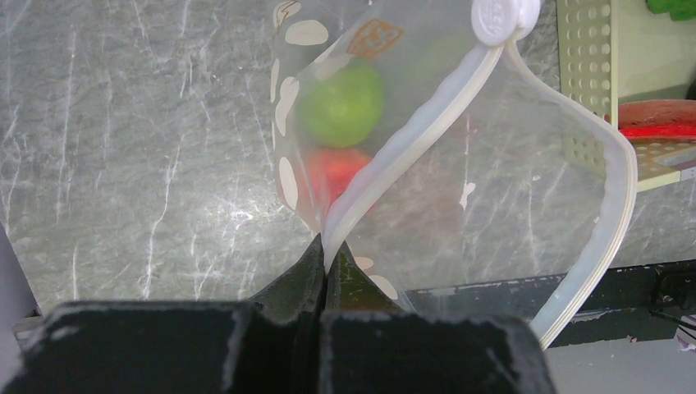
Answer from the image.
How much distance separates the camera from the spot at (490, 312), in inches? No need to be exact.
About 18 inches.
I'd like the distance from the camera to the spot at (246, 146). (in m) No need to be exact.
About 0.37 metres.
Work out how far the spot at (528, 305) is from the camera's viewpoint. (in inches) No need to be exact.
About 18 inches.
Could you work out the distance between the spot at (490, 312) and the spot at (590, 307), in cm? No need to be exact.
About 14 centimetres.
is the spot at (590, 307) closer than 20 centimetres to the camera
No.
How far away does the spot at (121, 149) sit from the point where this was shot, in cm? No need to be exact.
About 36 centimetres.
